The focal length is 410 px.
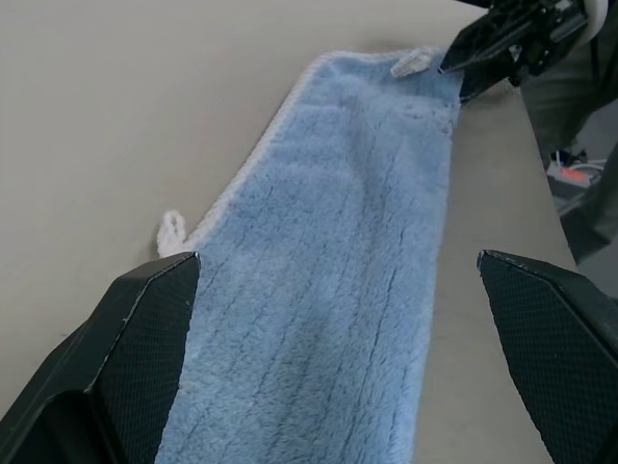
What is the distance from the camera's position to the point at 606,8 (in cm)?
25.5

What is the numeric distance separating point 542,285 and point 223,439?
0.099 m

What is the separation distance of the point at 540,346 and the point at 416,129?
7.30 inches

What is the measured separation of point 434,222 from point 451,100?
0.112 m

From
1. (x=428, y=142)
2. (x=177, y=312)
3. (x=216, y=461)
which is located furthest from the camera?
(x=428, y=142)

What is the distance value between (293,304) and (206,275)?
0.037 meters

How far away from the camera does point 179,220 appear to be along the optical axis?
184mm

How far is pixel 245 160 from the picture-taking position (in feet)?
0.751

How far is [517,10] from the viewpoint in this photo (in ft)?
0.853

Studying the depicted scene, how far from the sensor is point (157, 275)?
0.079 meters

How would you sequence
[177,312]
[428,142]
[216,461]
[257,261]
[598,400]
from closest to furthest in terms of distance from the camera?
[598,400], [177,312], [216,461], [257,261], [428,142]

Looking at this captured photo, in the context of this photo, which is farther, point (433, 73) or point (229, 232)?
point (433, 73)

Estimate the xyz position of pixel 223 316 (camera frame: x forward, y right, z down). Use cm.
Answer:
(15.1, -3.2, 3.1)

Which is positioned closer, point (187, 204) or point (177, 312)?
point (177, 312)

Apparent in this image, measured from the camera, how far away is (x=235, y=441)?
0.124 m

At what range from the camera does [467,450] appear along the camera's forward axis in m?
0.131

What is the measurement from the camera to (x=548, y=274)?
7.8cm

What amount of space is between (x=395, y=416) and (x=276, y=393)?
0.039 metres

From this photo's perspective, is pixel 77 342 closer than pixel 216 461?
Yes

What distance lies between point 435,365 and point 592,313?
92 millimetres

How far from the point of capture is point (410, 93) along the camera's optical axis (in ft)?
0.891

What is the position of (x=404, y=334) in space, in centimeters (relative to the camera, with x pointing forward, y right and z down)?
(15.1, 3.5, 3.8)

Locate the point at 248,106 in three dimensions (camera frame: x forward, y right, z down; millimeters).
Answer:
(266, -40, -82)
